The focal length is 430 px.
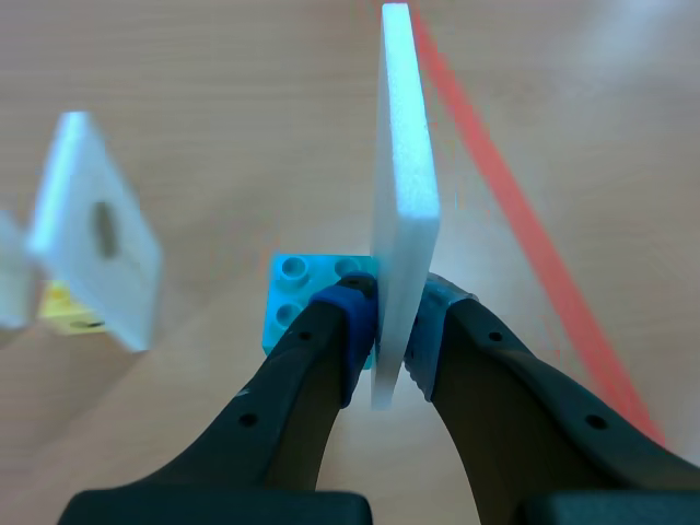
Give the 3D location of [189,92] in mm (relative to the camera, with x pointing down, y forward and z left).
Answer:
(-119, 283, 109)

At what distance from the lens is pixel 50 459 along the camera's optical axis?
164 mm

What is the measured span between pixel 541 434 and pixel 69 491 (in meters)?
0.174

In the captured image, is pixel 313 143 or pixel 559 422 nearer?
pixel 559 422

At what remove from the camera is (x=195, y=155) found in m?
0.254

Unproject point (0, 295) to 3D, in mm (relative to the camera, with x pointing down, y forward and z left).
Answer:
(10, 176, 146)

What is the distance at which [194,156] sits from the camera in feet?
0.833

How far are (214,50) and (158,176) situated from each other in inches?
4.98

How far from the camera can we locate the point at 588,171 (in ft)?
0.938

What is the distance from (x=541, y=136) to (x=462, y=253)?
12.8 centimetres

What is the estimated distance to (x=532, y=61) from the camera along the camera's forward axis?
350mm

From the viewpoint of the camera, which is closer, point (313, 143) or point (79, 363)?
point (79, 363)

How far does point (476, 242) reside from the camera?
0.242m

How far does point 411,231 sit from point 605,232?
0.241 metres

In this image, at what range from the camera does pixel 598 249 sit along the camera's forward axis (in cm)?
25.0

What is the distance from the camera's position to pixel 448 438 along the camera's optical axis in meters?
0.183

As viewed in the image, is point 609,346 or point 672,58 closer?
point 609,346
